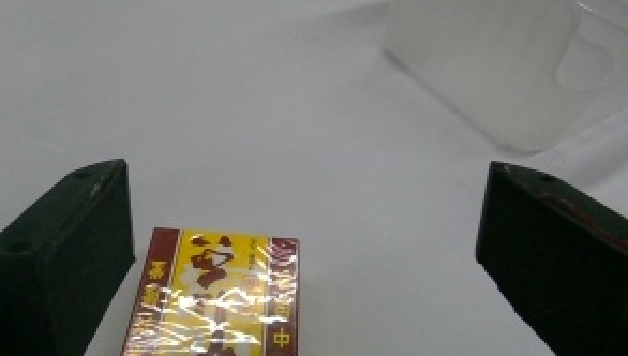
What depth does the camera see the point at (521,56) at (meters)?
0.236 meters.
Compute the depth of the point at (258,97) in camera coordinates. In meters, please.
0.275 meters.
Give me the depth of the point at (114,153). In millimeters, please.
231 millimeters.
